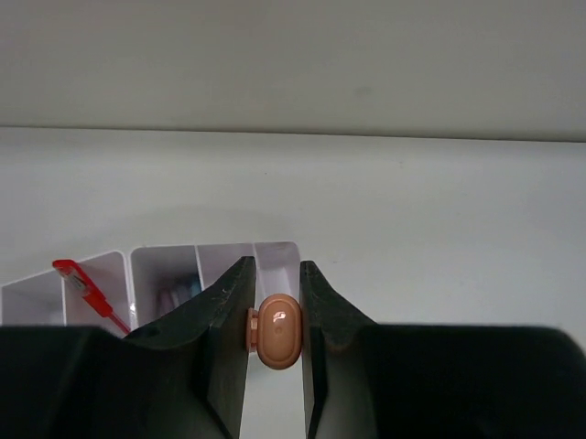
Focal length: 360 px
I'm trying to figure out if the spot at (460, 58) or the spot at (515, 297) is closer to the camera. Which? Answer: spot at (460, 58)
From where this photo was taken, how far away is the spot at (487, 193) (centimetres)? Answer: 50.9
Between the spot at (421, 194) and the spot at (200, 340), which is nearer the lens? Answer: spot at (200, 340)
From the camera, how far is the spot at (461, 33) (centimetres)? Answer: 34.6
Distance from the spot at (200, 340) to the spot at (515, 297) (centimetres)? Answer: 50.7
